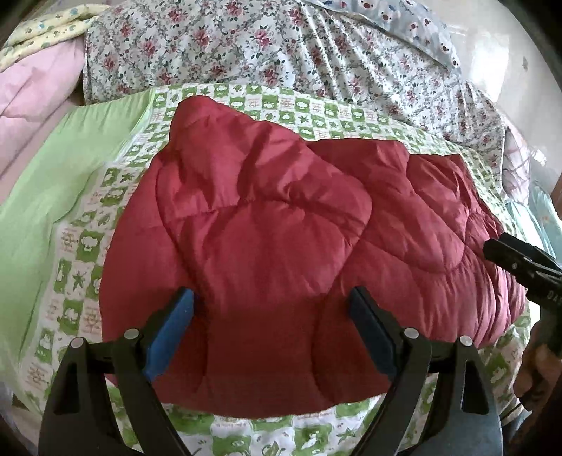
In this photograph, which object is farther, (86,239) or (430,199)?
(86,239)

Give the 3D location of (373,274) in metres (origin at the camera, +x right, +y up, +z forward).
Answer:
(0.066, -0.029, 0.126)

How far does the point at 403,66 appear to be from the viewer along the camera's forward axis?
42.1 centimetres

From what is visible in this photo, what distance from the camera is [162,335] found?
0.07m

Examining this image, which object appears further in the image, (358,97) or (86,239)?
(358,97)

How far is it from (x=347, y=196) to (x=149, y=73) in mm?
587

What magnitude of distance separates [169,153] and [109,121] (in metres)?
0.46

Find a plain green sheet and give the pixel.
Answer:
[52, 168]

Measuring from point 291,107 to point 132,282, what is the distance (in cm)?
51.7

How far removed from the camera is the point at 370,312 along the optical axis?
85 millimetres

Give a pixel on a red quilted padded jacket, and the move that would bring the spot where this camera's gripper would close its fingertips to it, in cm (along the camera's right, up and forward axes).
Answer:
(281, 253), offset (0.6, 2.1, -0.2)

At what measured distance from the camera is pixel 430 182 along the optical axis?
20.3 centimetres

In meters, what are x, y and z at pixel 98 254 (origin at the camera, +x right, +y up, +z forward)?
(-0.212, -0.031, 0.204)

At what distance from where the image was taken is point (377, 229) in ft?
0.49

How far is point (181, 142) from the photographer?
176 mm

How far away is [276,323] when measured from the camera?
106 millimetres

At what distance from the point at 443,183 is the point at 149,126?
1.920 ft

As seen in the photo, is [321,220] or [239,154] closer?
[321,220]

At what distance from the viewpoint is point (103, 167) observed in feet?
0.99
